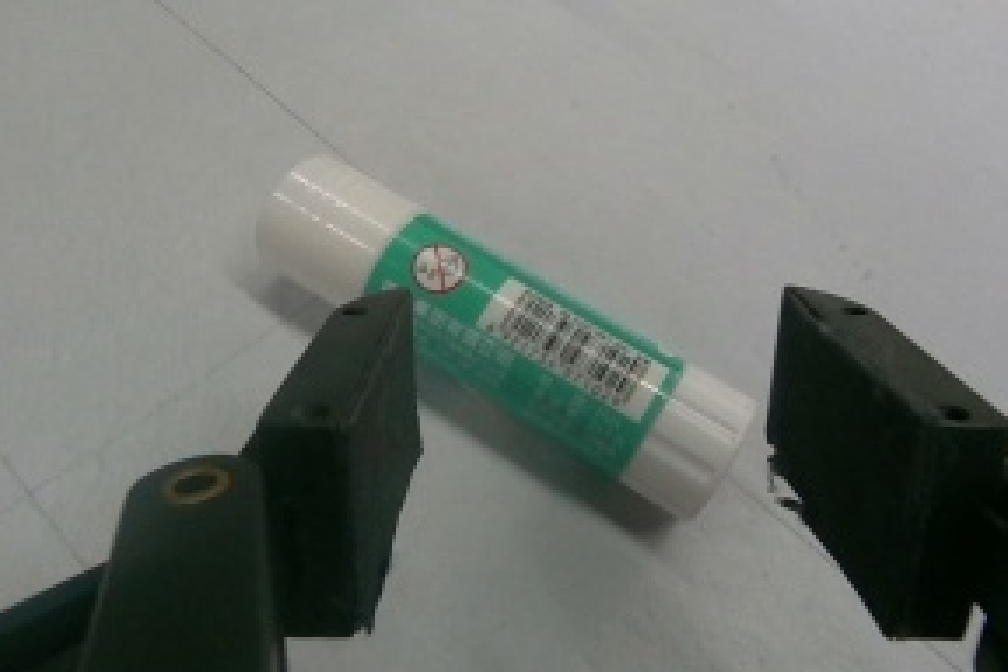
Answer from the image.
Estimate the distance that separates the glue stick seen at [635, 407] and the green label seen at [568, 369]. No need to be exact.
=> Approximately 13 mm
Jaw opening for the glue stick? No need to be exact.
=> Approximately 23 mm
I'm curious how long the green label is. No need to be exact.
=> Approximately 56 mm
